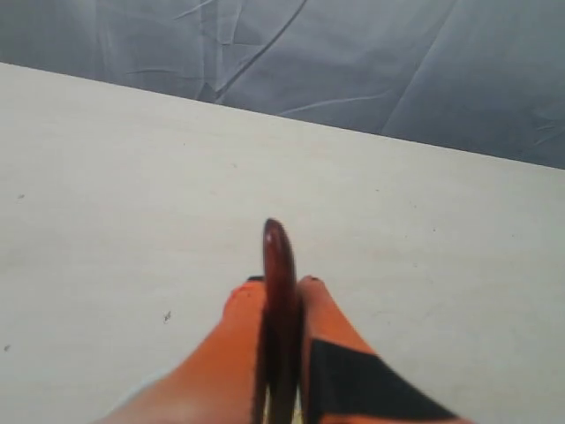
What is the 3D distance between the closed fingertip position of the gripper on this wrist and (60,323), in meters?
0.183

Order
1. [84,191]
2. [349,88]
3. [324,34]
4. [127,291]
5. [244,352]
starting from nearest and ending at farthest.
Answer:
1. [244,352]
2. [127,291]
3. [84,191]
4. [324,34]
5. [349,88]

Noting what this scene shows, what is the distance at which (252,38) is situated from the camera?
1.722ft

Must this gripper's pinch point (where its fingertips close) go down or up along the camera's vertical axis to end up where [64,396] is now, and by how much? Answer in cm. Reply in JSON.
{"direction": "down", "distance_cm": 7.2}

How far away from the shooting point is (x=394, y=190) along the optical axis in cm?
42.9

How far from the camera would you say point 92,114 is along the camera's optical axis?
36.8 cm

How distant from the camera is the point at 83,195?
12.20 inches

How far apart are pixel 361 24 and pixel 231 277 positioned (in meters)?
0.362

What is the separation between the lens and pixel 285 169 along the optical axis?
399mm

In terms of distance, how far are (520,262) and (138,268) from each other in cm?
34.2

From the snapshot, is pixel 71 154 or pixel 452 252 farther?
pixel 452 252

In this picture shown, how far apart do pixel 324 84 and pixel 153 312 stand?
401 mm

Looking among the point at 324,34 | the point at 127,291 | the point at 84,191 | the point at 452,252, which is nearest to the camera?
the point at 127,291

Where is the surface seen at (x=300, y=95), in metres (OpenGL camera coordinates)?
(0.026, 0.130, -0.587)

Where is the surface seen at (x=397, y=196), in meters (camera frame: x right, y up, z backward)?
(0.114, -0.004, -0.424)

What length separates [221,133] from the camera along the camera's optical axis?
40.6 centimetres

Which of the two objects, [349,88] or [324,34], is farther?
[349,88]

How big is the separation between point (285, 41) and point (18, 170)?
1.105 ft

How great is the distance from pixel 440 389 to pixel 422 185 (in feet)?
0.702

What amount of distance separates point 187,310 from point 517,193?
399mm

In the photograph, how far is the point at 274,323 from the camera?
0.092 metres

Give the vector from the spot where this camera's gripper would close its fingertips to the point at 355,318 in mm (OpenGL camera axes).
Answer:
(51, -58, -191)

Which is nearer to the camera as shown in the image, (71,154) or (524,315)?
(71,154)

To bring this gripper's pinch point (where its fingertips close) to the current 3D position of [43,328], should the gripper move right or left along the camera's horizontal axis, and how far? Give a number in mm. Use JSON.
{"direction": "left", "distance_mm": 132}

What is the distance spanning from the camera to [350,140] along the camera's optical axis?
0.466m

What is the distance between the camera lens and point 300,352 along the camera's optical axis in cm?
8.0

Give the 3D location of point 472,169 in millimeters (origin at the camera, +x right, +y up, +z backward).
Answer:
(220, 26, -502)
